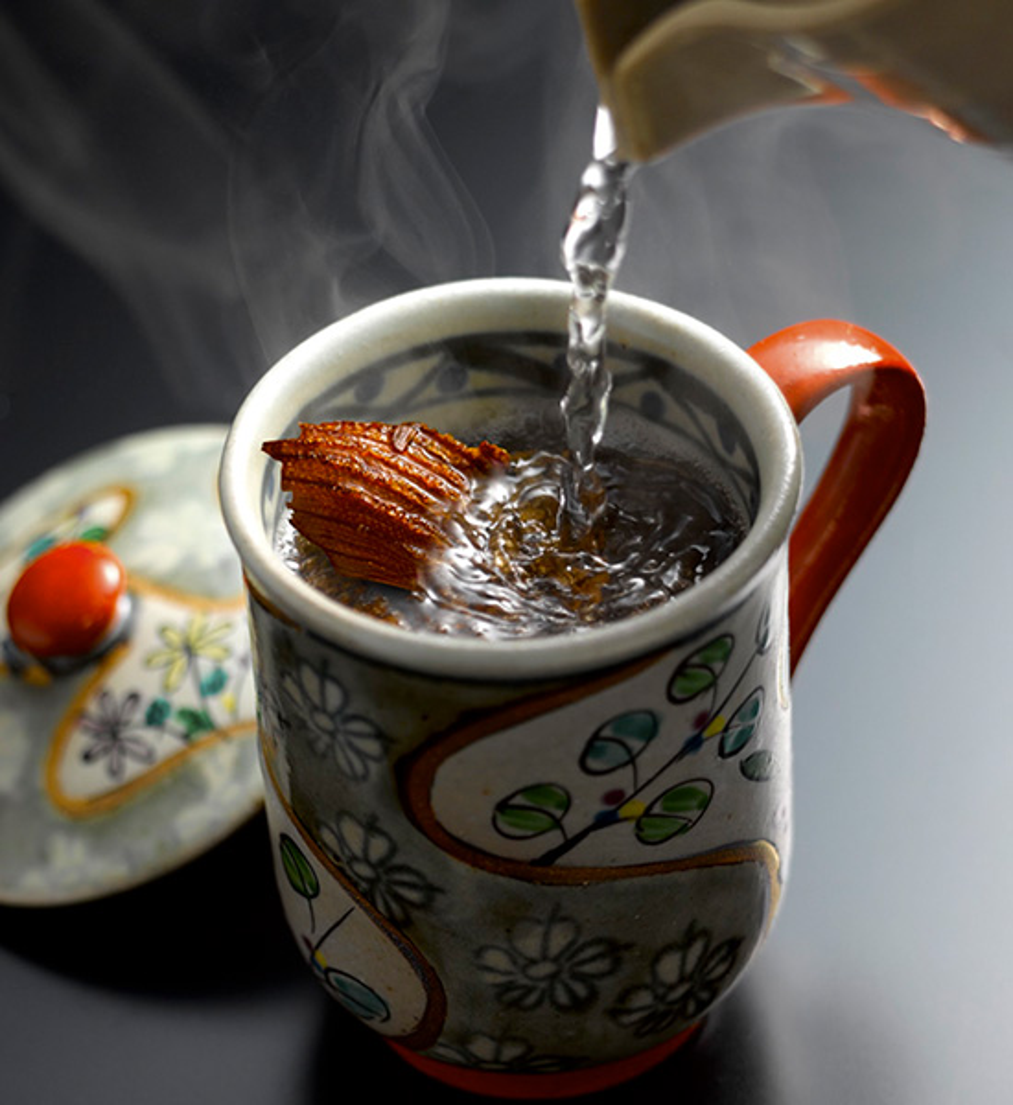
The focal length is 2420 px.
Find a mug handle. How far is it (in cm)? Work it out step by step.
Position in the image: (853, 455)
Edges: (794, 665), (853, 326)
Span in pixels = √((853 − 794)² + (665 − 326)²) = 344 px
Real span ≈ 5.4 cm
Depth = focal length × real span / span in pixels = 2420 × 5.4 / 344 = 38.0 cm
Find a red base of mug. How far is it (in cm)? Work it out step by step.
Position in the image: (546, 1080)
Edges: (402, 1058), (689, 1039)
Span in pixels = √((689 − 402)² + (1058 − 1039)²) = 288 px
Real span ≈ 4.5 cm
Depth = focal length × real span / span in pixels = 2420 × 4.5 / 288 = 37.8 cm
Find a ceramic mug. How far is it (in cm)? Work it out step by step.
Position in the image: (564, 750)
Edges: (454, 1081), (647, 302)
Span in pixels = √((647 − 454)² + (1081 − 302)²) = 803 px
Real span ≈ 11.4 cm
Depth = focal length × real span / span in pixels = 2420 × 11.4 / 803 = 34.4 cm
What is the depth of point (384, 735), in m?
0.325
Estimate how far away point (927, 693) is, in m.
0.455
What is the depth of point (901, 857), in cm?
43.0
